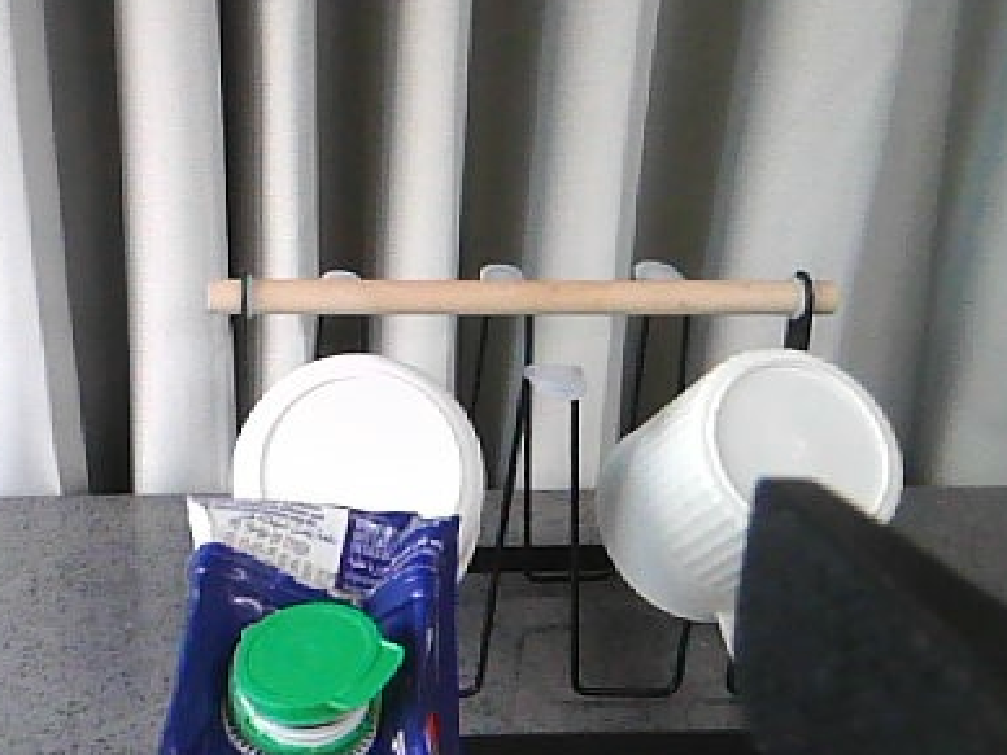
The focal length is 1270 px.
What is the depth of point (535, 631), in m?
0.574
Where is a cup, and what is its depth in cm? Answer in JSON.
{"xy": [777, 411], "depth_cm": 44.9}
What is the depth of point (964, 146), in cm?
67.8
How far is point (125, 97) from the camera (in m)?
0.606
